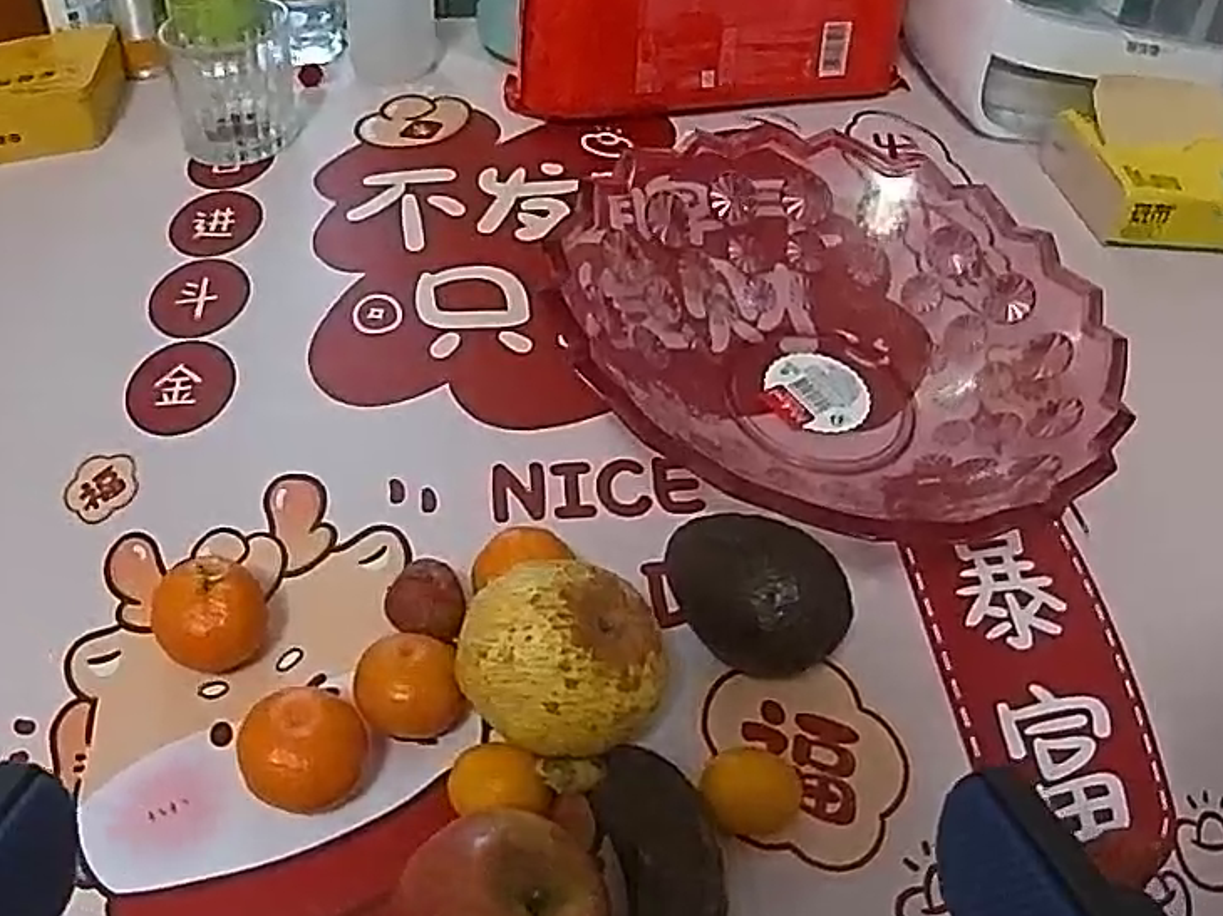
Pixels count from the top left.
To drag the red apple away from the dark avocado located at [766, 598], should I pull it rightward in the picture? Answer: no
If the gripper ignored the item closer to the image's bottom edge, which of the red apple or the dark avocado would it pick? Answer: the dark avocado
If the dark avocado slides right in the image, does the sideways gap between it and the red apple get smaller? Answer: no
